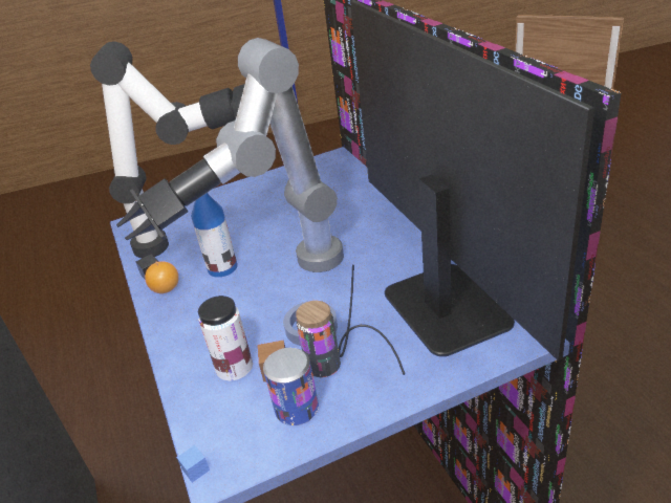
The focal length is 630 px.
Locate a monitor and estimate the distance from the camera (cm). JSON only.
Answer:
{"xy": [473, 183], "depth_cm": 94.0}

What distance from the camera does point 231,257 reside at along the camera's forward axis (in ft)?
4.45

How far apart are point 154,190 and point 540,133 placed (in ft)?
2.16

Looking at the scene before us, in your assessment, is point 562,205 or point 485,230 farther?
point 485,230

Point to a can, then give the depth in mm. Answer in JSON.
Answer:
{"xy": [291, 386], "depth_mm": 956}

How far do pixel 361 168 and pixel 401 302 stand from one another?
0.57m

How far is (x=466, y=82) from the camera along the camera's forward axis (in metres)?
0.87

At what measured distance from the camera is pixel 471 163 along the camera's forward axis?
92.6 centimetres

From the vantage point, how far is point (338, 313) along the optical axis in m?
1.22

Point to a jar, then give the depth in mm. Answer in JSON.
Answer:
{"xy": [225, 337], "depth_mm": 1045}

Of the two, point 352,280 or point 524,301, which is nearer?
point 524,301

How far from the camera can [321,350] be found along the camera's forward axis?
104.6 cm

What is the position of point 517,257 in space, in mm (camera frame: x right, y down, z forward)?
(256, 8, 893)

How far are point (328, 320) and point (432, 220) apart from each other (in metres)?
0.24

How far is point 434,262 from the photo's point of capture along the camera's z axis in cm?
110.0

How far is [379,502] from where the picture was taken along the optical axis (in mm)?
1876

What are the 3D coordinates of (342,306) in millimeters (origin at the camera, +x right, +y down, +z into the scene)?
(13, 108, 1238)

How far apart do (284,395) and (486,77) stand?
21.51 inches

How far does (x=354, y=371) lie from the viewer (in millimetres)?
1095

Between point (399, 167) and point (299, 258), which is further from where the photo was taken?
point (299, 258)
